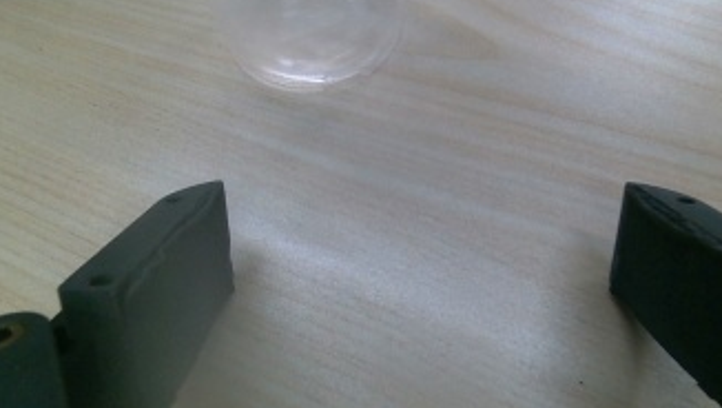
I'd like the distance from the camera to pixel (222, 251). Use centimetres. 9 centimetres
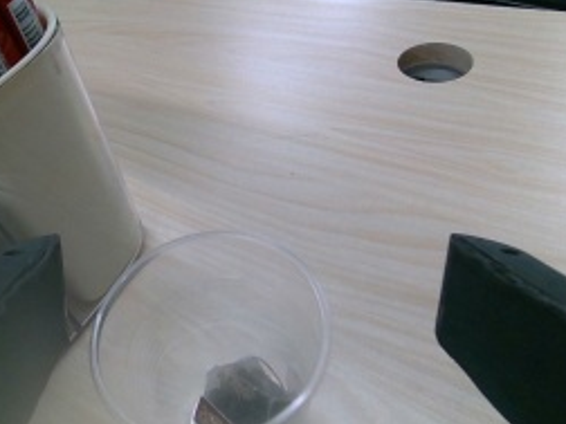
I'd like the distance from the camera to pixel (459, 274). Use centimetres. 9 centimetres
